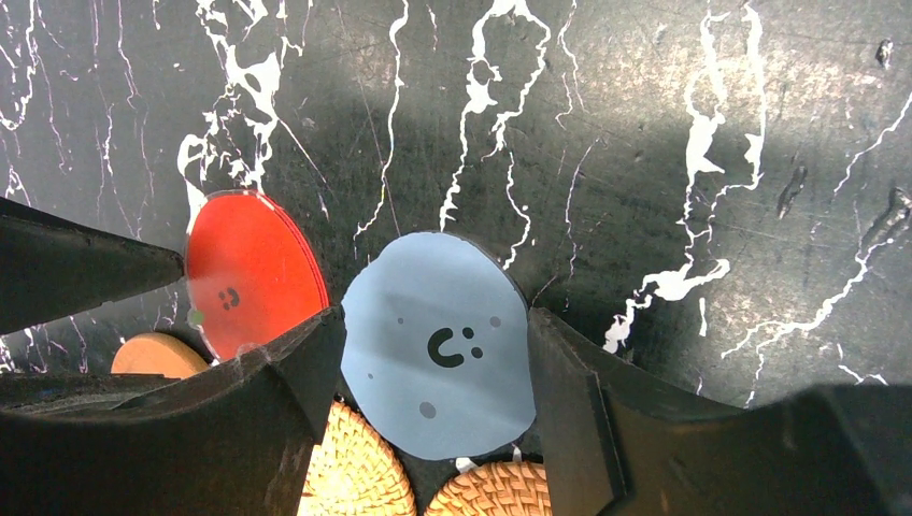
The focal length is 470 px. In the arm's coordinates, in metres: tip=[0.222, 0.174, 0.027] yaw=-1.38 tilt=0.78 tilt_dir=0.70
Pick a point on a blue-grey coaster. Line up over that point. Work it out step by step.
Blue-grey coaster: pixel (435, 359)
Spot straight below the gripper: (452, 305)
Error right in the picture ≈ -0.007 m
Error up in the picture ≈ -0.022 m
Picture right, in the arm's axes = (cos(yaw), sin(yaw)) = (cos(-1.38), sin(-1.38)) = (0.190, -0.982)
Picture up, in the arm's axes = (-sin(yaw), cos(yaw)) = (0.982, 0.190)
Move = error right × picture right + error up × picture up = -0.007 × (0.190, -0.982) + (-0.022) × (0.982, 0.190) = (-0.023, 0.003) m
New position = tip + move = (0.222, 0.174) + (-0.023, 0.003) = (0.199, 0.177) m
Distance to move = √((-0.023)² + 0.003²) = 0.023 m
Already lined up (within 0.02 m)? 0.023 ≥ 0.02, so no
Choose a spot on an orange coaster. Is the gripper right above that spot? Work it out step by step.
Orange coaster: pixel (153, 354)
Spot straight below the gripper: (452, 305)
Error right in the picture ≈ -0.164 m
Error up in the picture ≈ -0.045 m
Picture right, in the arm's axes = (cos(yaw), sin(yaw)) = (cos(-1.38), sin(-1.38)) = (0.190, -0.982)
Picture up, in the arm's axes = (-sin(yaw), cos(yaw)) = (0.982, 0.190)
Move = error right × picture right + error up × picture up = -0.164 × (0.190, -0.982) + (-0.045) × (0.982, 0.190) = (-0.075, 0.152) m
New position = tip + move = (0.222, 0.174) + (-0.075, 0.152) = (0.147, 0.326) m
Distance to move = √((-0.075)² + 0.152²) = 0.169 m
Lined up (within 0.02 m)? 0.169 ≥ 0.02, so no
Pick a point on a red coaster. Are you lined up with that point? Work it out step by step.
Red coaster: pixel (257, 287)
Spot straight below the gripper: (452, 305)
Error right in the picture ≈ -0.092 m
Error up in the picture ≈ -0.004 m
Picture right, in the arm's axes = (cos(yaw), sin(yaw)) = (cos(-1.38), sin(-1.38)) = (0.190, -0.982)
Picture up, in the arm's axes = (-sin(yaw), cos(yaw)) = (0.982, 0.190)
Move = error right × picture right + error up × picture up = -0.092 × (0.190, -0.982) + (-0.004) × (0.982, 0.190) = (-0.021, 0.090) m
New position = tip + move = (0.222, 0.174) + (-0.021, 0.090) = (0.201, 0.264) m
Distance to move = √((-0.021)² + 0.090²) = 0.092 m
Lined up (within 0.02 m)? 0.092 ≥ 0.02, so no
